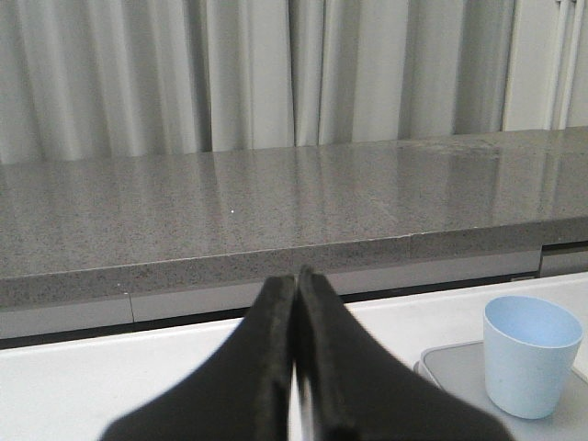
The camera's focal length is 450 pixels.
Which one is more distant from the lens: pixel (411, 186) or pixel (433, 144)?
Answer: Pixel (433, 144).
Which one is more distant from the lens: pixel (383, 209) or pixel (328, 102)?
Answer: Pixel (328, 102).
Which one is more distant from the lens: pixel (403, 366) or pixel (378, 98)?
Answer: Pixel (378, 98).
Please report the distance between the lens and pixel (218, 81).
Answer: Approx. 1.103 m.
